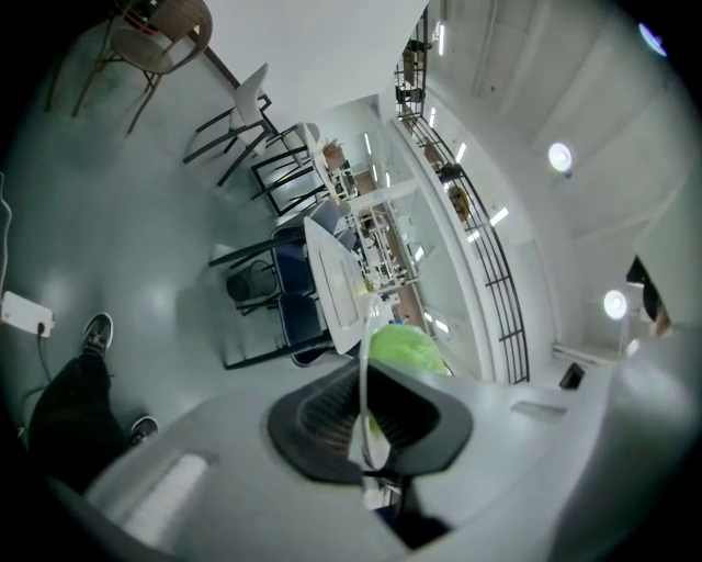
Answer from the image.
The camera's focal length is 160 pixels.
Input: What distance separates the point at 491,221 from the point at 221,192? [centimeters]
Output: 495.2 centimeters
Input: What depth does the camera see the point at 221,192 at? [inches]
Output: 41.9 inches
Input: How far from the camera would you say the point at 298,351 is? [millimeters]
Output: 705 millimeters
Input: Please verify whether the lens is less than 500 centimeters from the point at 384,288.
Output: Yes
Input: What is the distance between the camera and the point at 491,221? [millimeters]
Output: 3246 millimeters
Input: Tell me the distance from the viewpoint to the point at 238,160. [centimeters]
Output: 91.9 centimeters
